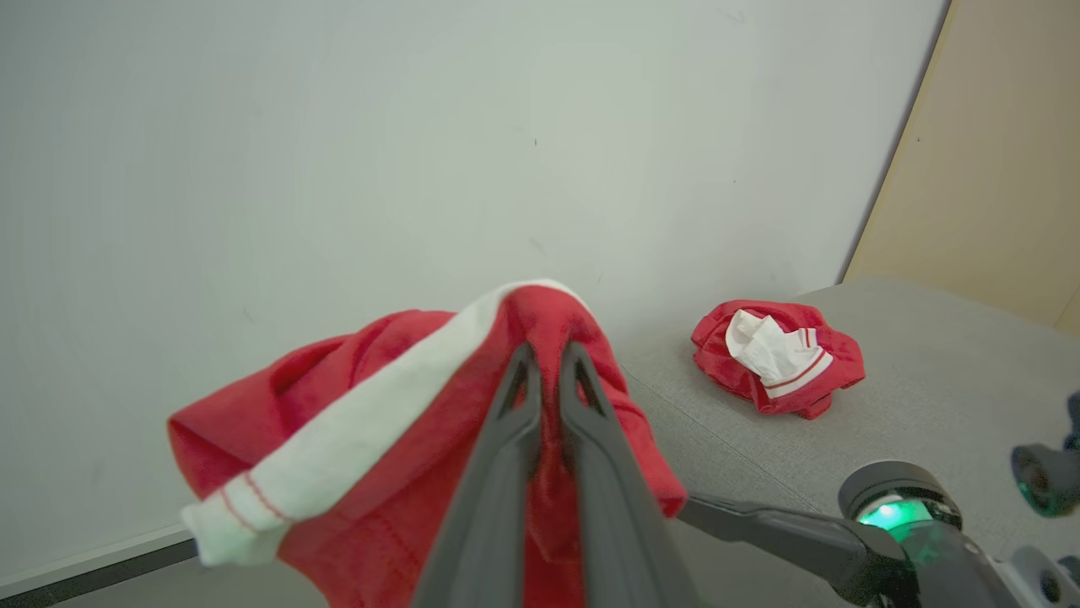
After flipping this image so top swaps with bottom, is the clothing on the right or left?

right

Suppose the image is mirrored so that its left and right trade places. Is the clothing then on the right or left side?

left

